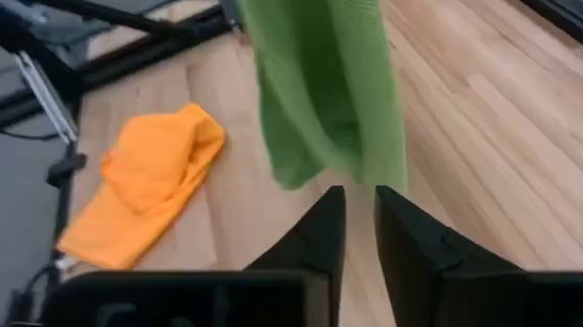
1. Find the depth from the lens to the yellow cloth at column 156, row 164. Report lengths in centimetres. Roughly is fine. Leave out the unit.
44
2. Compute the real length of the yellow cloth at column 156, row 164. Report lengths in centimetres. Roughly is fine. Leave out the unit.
24
